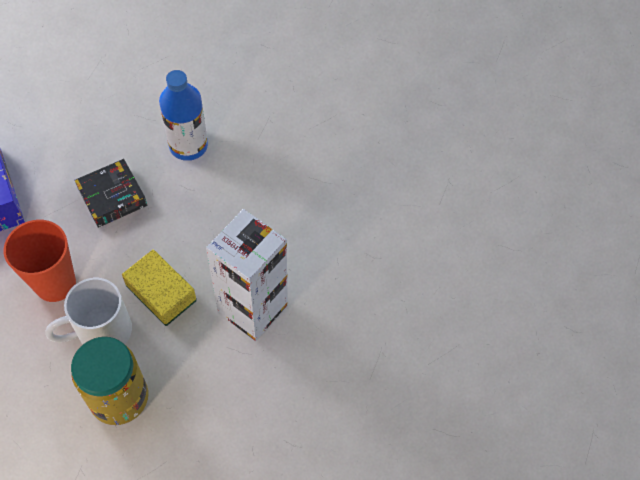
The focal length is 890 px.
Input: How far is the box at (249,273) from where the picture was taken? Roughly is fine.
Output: The distance from the camera to the box at (249,273) is 1.1 meters.
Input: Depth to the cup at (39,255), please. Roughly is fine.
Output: Along the camera's viewing axis, the cup at (39,255) is 1.3 meters out.
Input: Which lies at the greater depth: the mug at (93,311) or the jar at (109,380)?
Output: From the camera's viewpoint, the farther of the mug at (93,311) and the jar at (109,380) is the mug.
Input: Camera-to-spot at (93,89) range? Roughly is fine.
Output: Along the camera's viewing axis, the spot at (93,89) is 1.5 meters out.
